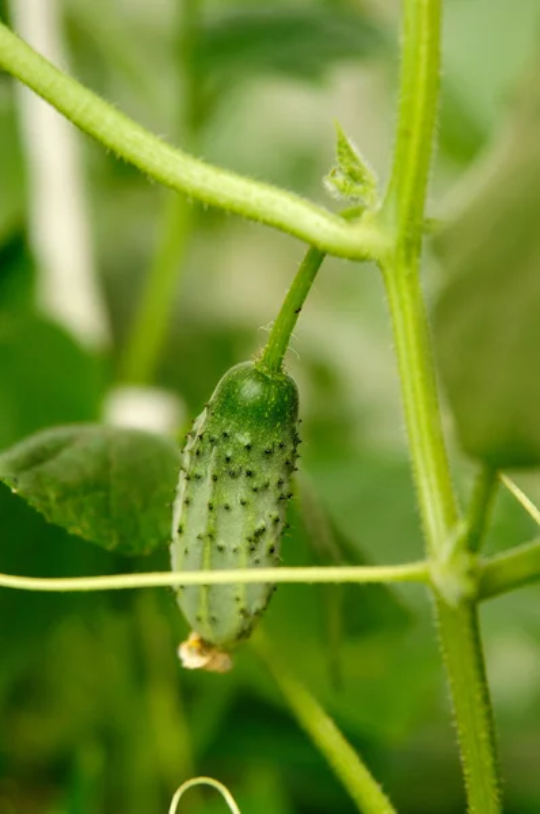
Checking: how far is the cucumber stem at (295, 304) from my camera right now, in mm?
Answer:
379 millimeters.
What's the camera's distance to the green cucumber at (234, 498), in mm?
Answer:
384 millimeters.
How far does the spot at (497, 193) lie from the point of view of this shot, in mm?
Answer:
349 millimeters.
